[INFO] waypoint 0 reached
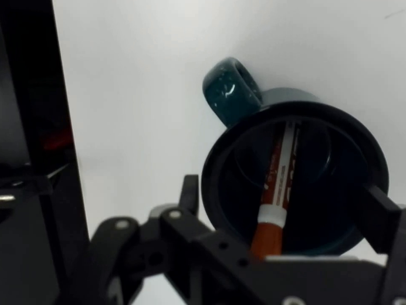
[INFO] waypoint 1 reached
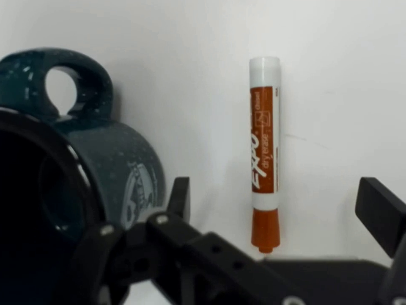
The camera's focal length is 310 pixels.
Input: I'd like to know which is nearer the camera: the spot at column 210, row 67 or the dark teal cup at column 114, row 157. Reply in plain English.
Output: The dark teal cup at column 114, row 157, by the look of it.
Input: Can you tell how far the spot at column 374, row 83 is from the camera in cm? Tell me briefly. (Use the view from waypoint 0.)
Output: Looks like 23.4 cm.
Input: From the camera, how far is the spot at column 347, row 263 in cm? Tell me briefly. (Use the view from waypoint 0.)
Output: Close to 9.2 cm.
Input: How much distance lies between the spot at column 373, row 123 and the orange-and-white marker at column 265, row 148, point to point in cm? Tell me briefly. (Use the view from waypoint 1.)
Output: Just about 6.9 cm.
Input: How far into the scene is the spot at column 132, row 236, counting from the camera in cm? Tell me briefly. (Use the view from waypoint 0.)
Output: Roughly 10.6 cm from the viewpoint.
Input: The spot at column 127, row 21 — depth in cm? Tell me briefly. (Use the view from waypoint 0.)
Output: 24.7 cm or so.
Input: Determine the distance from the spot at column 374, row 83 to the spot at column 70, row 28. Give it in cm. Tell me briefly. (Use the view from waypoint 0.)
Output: Roughly 24.4 cm in a straight line.
